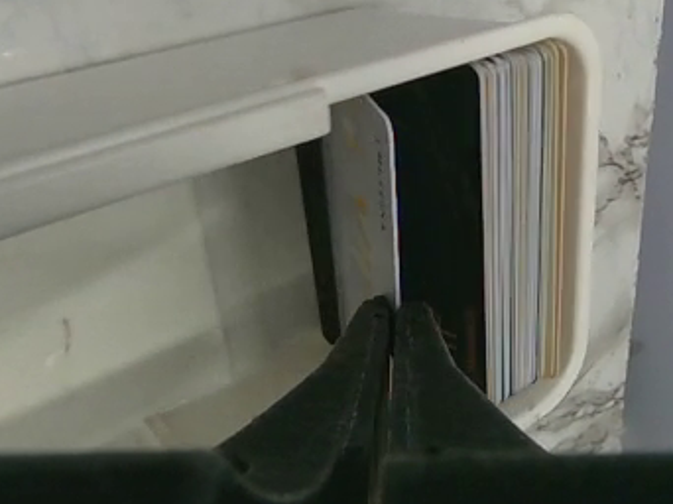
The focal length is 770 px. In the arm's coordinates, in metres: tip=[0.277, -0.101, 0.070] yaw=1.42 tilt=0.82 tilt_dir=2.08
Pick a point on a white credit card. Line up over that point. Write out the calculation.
White credit card: at (361, 201)
Spot straight below the gripper: (260, 230)
Offset right in the picture ≈ 0.003 m
Offset up in the picture ≈ 0.018 m
Picture right, in the arm's axes = (cos(yaw), sin(yaw)) = (cos(1.42), sin(1.42)) = (0.150, 0.989)
Picture up, in the arm's axes = (-sin(yaw), cos(yaw)) = (-0.989, 0.150)
Move = offset right * picture right + offset up * picture up = 0.003 * (0.150, 0.989) + 0.018 * (-0.989, 0.150) = (-0.017, 0.006) m
Goal = tip + move = (0.277, -0.101) + (-0.017, 0.006) = (0.260, -0.095) m
Distance to move = sqrt((-0.017)^2 + 0.006^2) = 0.018 m
Lined up already (within 0.02 m)? 0.018 < 0.02, so yes
